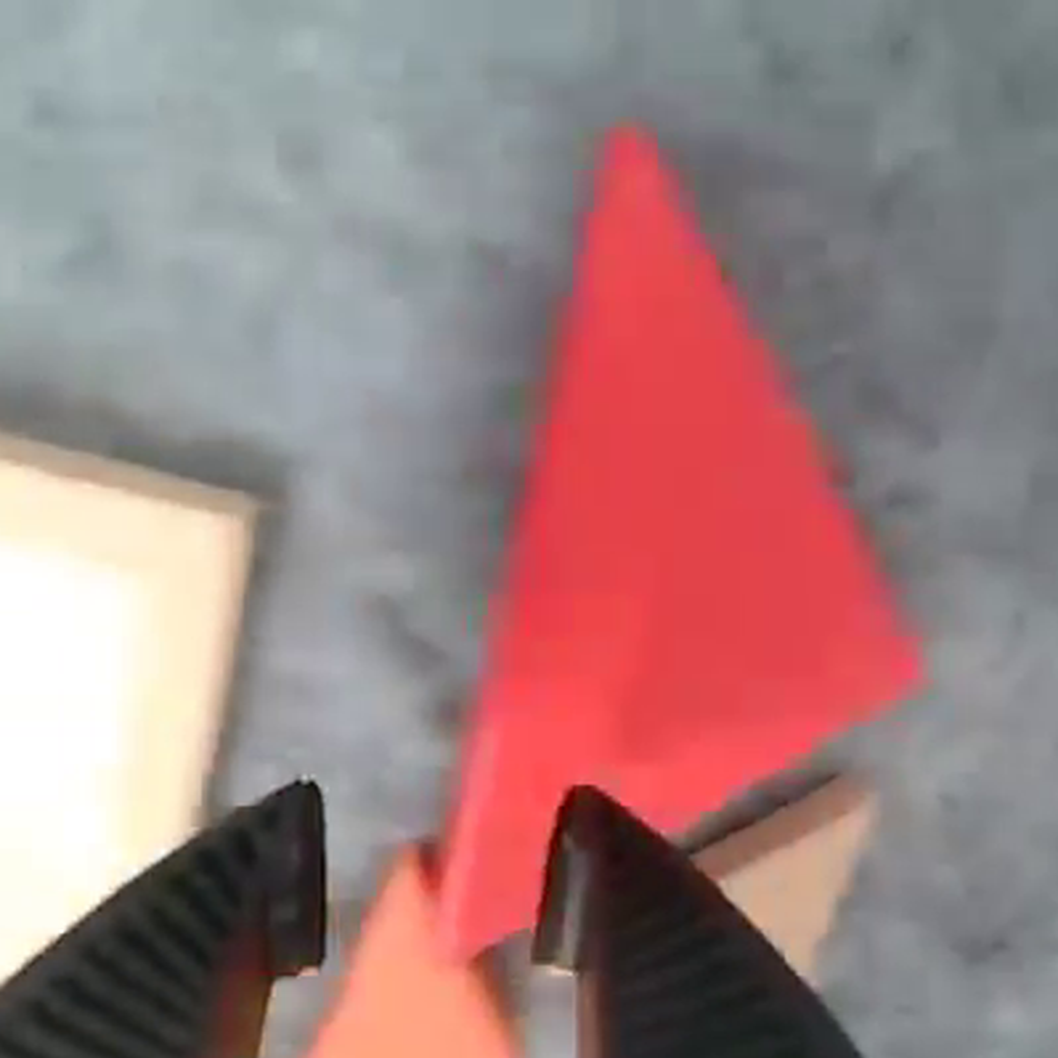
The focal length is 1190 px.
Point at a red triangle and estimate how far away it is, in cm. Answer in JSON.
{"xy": [701, 624], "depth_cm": 13.3}
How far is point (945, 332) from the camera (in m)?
0.13
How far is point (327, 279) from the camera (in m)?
0.12
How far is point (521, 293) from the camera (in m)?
0.12
